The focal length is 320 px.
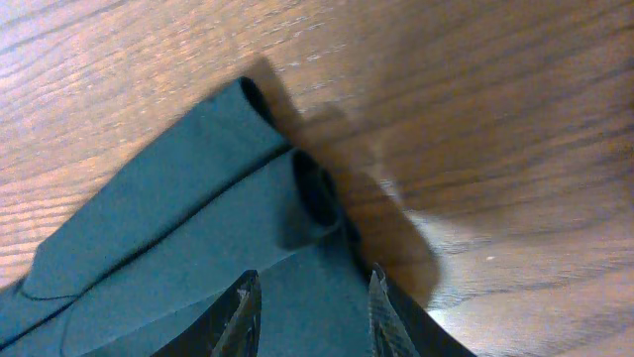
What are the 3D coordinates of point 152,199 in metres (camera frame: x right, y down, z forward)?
(-0.077, 0.011, 0.152)

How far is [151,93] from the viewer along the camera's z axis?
0.481ft

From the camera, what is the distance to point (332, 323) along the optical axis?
0.135m

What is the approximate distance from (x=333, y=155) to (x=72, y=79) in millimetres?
141

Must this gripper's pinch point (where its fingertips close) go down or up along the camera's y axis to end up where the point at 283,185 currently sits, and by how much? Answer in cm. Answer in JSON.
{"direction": "up", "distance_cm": 3.2}

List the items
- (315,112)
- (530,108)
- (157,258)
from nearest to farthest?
(530,108) → (315,112) → (157,258)

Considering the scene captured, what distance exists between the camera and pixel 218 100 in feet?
0.419

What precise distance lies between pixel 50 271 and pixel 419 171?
0.217 meters

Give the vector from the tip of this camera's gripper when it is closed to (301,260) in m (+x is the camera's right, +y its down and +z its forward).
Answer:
(-0.005, 0.000, 0.039)

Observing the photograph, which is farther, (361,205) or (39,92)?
(39,92)

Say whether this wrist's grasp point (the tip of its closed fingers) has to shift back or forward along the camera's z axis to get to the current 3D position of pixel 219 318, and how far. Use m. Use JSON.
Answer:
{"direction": "back", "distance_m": 0.028}

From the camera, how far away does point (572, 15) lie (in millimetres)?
91

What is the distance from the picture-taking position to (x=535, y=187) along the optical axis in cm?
10.2

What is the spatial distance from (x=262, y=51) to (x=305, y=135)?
37 millimetres

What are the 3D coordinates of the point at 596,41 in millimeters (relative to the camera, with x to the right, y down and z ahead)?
(80, -39, 91)

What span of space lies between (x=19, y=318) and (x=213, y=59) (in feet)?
0.743

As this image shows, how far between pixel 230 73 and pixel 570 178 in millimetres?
126

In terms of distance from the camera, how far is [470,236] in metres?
0.112

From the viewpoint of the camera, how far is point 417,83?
0.108 metres

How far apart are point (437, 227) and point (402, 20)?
0.237 ft

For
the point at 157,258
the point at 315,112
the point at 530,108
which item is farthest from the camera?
the point at 157,258

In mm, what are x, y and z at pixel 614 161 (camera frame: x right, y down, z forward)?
(89, -5, 94)

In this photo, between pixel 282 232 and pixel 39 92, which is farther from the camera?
pixel 39 92

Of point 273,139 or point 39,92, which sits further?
point 39,92

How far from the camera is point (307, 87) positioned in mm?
121

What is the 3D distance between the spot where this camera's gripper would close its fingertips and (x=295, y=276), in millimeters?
43

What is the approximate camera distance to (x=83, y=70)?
15.7cm
